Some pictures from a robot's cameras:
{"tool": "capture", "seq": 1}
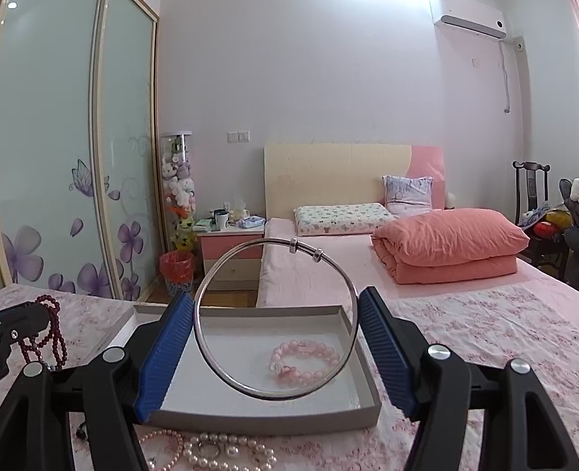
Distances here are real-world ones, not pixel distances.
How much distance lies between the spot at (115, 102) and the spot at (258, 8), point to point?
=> 4.5 ft
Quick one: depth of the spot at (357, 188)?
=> 7.4 ft
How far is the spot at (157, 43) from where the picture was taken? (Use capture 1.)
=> 6.5 ft
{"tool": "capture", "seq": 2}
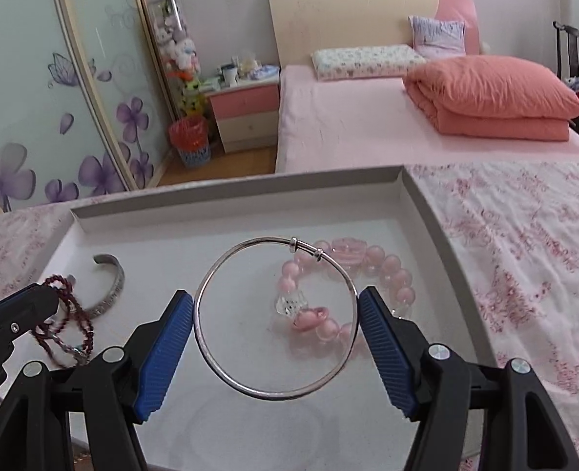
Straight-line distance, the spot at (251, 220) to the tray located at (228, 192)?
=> 0.1 ft
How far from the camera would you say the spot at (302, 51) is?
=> 5.6 ft
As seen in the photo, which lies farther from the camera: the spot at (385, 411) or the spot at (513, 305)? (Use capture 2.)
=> The spot at (513, 305)
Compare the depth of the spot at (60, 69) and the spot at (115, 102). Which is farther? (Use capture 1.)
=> The spot at (115, 102)
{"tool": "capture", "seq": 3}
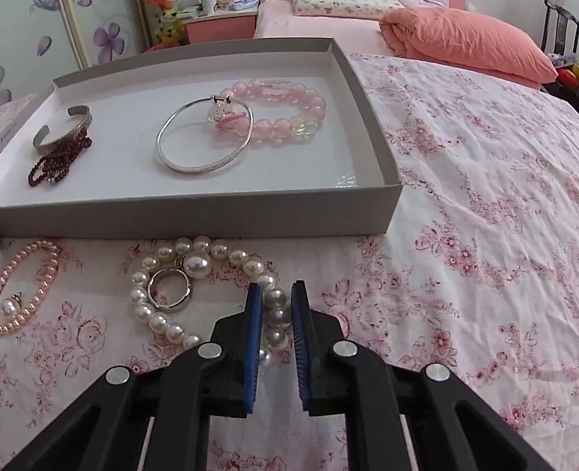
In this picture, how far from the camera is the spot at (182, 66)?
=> 0.8 ft
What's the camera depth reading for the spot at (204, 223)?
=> 0.4 ft
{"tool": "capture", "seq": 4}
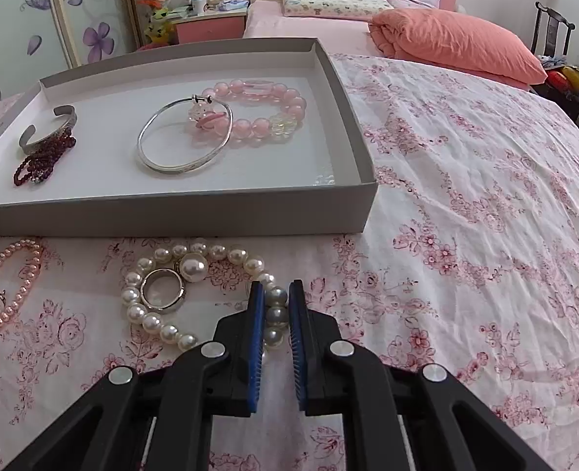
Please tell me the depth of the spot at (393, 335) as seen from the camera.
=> 0.4 ft
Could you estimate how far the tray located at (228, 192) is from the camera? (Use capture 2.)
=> 0.8 ft
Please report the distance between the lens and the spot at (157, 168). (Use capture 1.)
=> 7.3 ft
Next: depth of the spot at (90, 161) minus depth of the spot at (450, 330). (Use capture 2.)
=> 3.5 ft
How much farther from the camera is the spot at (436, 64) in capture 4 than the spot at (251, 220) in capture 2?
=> 2.0 ft
